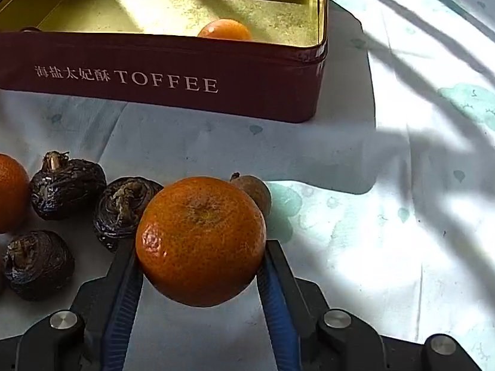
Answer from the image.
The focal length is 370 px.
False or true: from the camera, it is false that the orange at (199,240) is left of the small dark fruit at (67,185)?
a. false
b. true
b
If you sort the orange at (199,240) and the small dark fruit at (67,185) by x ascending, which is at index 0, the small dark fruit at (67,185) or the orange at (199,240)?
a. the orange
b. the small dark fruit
b
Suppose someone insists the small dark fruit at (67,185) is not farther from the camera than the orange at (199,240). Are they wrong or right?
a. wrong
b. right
a
